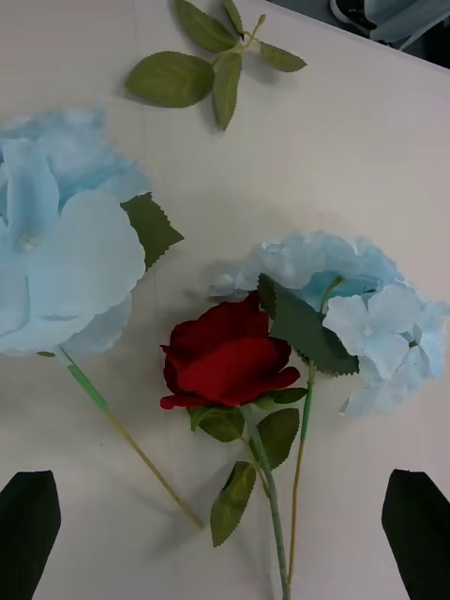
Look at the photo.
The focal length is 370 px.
Next, the distance between pixel (33, 363) and pixel (121, 184). Report lengths in m. Roughly is fine. Format: JSON
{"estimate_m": 0.14}
Let me check the distance from pixel (123, 125) to pixel (192, 514). Report lengths in m. Roughly is fine. Format: JSON
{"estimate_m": 0.28}
how far pixel (33, 102) from pixel (356, 507)
Report lengths in m. Roughly is fine. Format: JSON
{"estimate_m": 0.41}
Please compare pixel (192, 514) and pixel (311, 430) and say which is nearer to the camera. Format: JSON
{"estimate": "pixel (192, 514)"}
Find the depth of pixel (123, 125). Report lengths in m. Roughly is fine. Format: JSON
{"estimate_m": 0.26}
Which one is more distant from the lens: pixel (121, 184) or pixel (33, 363)? Format: JSON
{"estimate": "pixel (33, 363)"}
